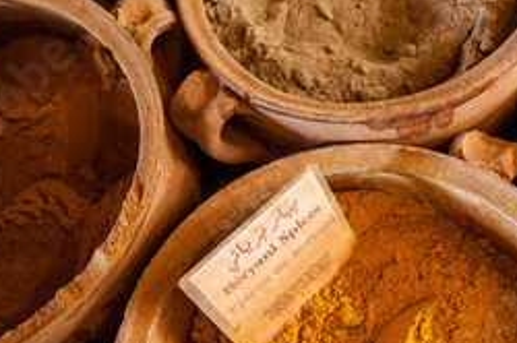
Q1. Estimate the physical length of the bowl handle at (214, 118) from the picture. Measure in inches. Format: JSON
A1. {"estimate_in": 2.6}

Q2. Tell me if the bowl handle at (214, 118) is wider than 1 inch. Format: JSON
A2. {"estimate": true}

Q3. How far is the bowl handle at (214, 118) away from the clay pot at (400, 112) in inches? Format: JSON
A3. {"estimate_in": 4.5}

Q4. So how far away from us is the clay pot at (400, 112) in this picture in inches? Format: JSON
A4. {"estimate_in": 22.0}

